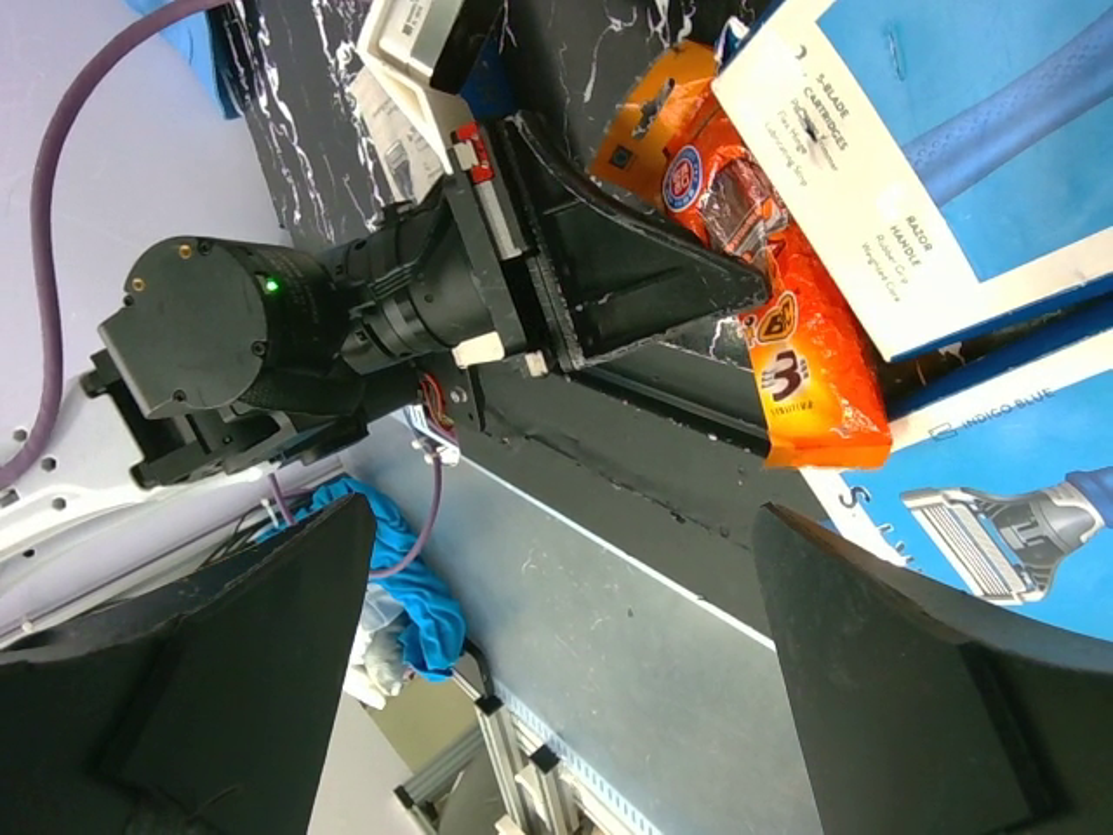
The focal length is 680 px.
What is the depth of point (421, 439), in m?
0.645
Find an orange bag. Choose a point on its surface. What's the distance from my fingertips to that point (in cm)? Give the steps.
Where the fingertips would meet: at (555, 513), depth ≈ 14.9 cm
Orange bag: at (806, 340), depth ≈ 24.0 cm
Ahead = object depth − fingertip depth = 24.0 − 14.9 = 9.1 cm
Right of the fingertips ≈ 8.7 cm
Down from the fingertips ≈ -4.9 cm
Straight-line distance = √(ahead² + right² + down²) = √(9.1² + 8.7² + (-4.9)²) = 13.5 cm
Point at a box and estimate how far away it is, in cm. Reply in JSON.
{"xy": [933, 138], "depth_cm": 18.7}
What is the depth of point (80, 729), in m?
0.061
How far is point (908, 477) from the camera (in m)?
0.243
